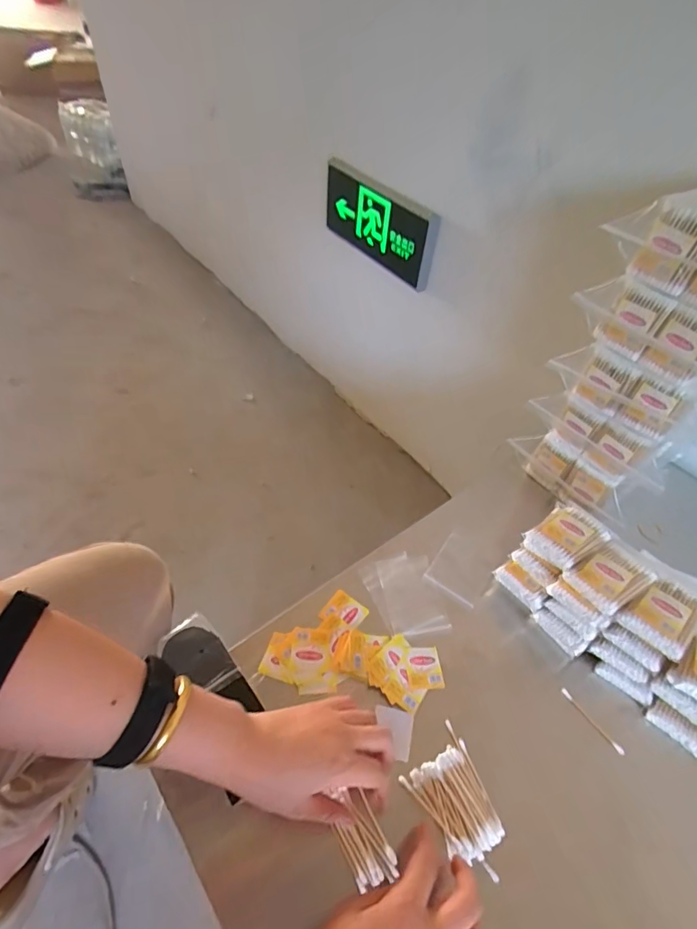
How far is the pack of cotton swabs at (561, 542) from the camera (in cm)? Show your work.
Edges: (540, 559), (591, 516)
Real size ≈ 7.3 cm
Size in the image = √((591 - 540)² + (559 - 516)²) = 67 px
Focal length ≈ 480 px
Distance = focal length · real size / size in the image = 480 · 7.3 / 67 = 52.3 cm
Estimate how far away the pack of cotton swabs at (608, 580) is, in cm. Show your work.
Edges: (562, 574), (655, 578)
Real size ≈ 9.6 cm
Size in the image = √((655 - 562)² + (578 - 574)²) = 93 px
Distance = focal length · real size / size in the image = 480 · 9.6 / 93 = 49.5 cm
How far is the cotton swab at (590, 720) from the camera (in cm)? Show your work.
Edges: (561, 689), (625, 756)
Real size ≈ 9.4 cm
Size in the image = √((625 - 561)² + (756 - 689)²) = 93 px
Distance = focal length · real size / size in the image = 480 · 9.4 / 93 = 48.5 cm
